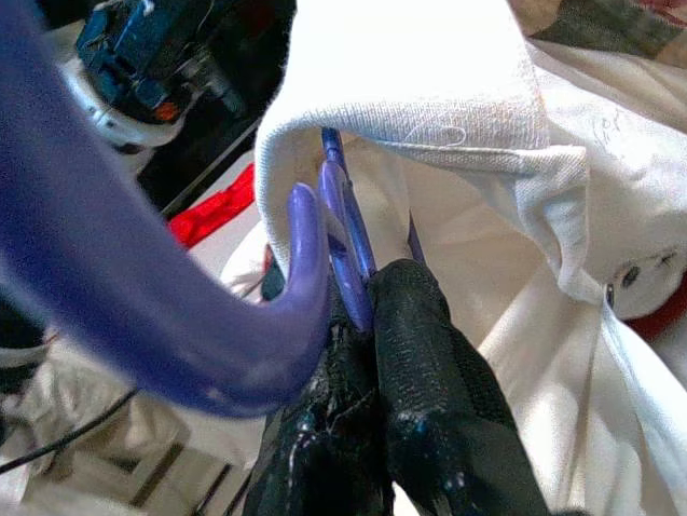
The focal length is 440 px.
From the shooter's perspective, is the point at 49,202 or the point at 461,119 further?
the point at 461,119

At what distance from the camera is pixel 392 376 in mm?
63

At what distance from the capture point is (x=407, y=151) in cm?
8.9

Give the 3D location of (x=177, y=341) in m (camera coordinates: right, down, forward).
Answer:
(-0.022, 0.011, 0.057)

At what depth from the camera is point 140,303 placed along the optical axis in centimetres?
5.4

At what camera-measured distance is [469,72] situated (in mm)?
90

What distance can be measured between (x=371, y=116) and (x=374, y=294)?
37 millimetres

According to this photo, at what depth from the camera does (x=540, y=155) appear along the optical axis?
0.087 meters

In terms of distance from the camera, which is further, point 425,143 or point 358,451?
point 425,143

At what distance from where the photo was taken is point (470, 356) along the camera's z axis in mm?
63

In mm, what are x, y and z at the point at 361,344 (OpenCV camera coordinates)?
(3, 14, 69)

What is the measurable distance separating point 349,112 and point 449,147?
22 millimetres

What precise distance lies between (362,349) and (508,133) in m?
0.051

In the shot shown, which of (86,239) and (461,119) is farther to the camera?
(461,119)

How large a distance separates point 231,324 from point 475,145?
0.188 feet

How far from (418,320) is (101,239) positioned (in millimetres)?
44

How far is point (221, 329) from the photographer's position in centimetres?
6.3

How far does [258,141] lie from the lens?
97mm

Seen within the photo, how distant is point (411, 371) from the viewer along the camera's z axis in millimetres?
61

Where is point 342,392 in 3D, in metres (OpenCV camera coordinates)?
(0.000, 0.019, 0.062)
